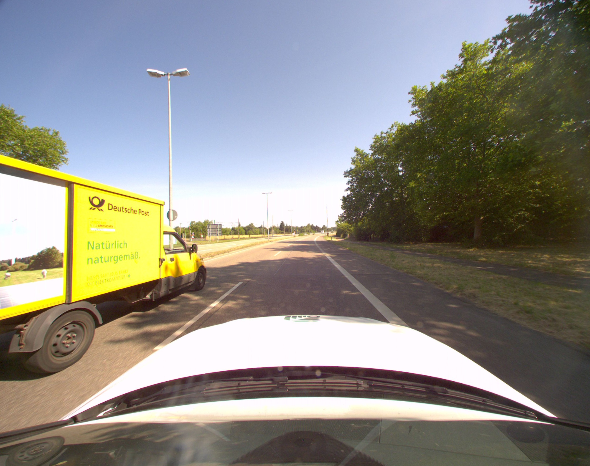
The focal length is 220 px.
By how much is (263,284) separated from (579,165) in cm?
1230

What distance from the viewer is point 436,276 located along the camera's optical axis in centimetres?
696

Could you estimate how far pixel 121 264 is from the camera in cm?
329

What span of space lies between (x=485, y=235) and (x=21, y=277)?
82.3ft

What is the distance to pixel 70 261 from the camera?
8.49 ft

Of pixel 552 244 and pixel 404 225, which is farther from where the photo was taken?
pixel 404 225

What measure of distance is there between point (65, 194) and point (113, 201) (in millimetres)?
647

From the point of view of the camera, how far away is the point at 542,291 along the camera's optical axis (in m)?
5.53

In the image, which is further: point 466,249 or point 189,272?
point 466,249

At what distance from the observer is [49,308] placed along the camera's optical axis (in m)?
2.35

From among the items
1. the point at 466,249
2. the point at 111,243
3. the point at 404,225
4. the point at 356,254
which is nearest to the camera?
the point at 111,243

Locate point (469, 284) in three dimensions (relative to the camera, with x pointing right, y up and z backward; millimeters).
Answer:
(4536, -1380, -5873)

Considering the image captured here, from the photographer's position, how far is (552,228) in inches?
923

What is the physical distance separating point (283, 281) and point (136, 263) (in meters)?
4.06

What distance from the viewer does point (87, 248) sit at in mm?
2795

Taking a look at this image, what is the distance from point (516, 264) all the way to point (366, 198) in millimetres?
20440

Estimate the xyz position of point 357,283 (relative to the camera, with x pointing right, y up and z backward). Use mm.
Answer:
(1733, -1515, -6553)

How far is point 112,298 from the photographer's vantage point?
11.2 ft

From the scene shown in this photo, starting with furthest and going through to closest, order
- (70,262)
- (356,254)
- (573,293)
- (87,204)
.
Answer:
(356,254) > (573,293) > (87,204) > (70,262)

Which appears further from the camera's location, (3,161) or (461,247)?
(461,247)

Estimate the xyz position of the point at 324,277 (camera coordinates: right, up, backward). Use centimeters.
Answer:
(87, -152, -748)

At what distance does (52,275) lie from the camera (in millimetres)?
2397

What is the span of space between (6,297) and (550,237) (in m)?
40.3
